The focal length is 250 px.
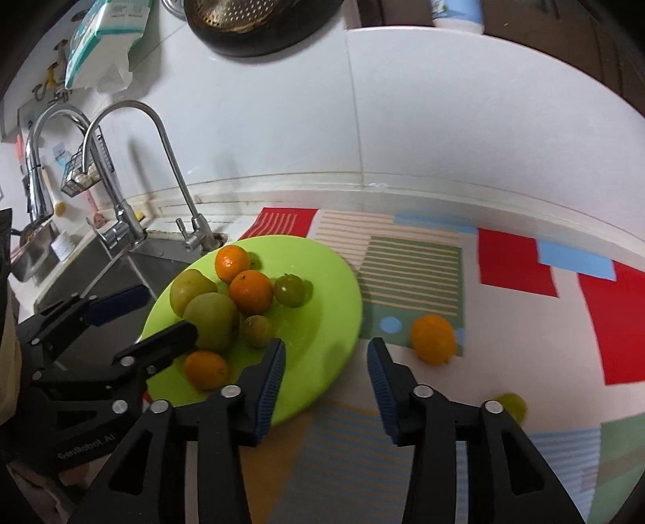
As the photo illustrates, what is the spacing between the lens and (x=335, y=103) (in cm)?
23.8

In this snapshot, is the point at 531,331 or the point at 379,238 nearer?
the point at 531,331

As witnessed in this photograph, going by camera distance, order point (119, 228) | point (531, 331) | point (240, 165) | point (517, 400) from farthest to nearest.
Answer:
point (119, 228) > point (240, 165) > point (531, 331) > point (517, 400)

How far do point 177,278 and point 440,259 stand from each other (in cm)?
26.7

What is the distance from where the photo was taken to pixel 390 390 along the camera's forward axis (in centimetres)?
7.9

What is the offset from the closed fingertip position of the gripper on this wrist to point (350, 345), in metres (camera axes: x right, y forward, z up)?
(0.016, 0.041, -0.011)

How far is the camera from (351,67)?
0.654 feet

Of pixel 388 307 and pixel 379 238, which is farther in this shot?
pixel 379 238

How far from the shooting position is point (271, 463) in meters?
0.13

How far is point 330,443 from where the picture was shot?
13.7cm

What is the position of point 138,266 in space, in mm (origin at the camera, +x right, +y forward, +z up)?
(-359, 377, 21)

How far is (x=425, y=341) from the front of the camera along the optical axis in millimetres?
159

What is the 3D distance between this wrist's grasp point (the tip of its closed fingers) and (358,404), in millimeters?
62

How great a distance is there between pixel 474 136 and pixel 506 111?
5.3cm

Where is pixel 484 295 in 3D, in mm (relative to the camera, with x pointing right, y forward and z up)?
(153, 204, -17)

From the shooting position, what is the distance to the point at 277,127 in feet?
0.93

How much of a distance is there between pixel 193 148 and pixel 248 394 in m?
0.43

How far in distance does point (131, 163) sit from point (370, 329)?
0.64m

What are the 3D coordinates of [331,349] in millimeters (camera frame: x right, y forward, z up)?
(4, 174, -52)

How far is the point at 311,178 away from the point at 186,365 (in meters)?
0.27

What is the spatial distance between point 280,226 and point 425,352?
0.24 metres

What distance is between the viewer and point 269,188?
346 millimetres

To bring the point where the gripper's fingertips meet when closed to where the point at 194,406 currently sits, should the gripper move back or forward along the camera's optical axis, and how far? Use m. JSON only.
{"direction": "back", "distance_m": 0.059}

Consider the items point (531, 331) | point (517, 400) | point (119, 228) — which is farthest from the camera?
point (119, 228)

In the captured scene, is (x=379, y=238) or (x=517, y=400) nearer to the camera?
(x=517, y=400)

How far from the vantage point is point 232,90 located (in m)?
0.25

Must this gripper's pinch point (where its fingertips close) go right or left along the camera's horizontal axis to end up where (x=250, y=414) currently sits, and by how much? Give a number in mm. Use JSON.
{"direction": "left", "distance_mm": 26}
